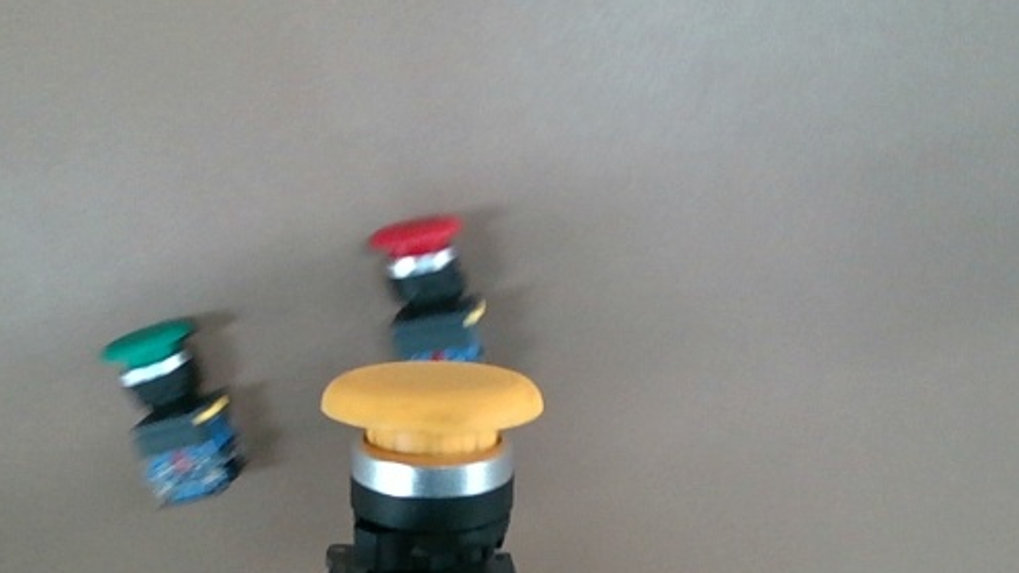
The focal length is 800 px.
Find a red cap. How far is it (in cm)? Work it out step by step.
Location: (416, 236)
Edges: (373, 246), (460, 228)
Size in pixels = sqrt((460 - 373)^2 + (246 - 228)^2) = 89 px
Real size ≈ 3.6 cm
Distance = focal length * real size / size in pixels = 800 * 3.6 / 89 = 32.4 cm
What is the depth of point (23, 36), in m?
0.345
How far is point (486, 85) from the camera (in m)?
0.335
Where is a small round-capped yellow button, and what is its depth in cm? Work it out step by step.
Location: (424, 410)
Edges: (325, 411), (540, 411)
Size in pixels = 540 - 325 = 215 px
Real size ≈ 3.8 cm
Distance = focal length * real size / size in pixels = 800 * 3.8 / 215 = 14.1 cm
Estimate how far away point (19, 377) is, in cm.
38.5
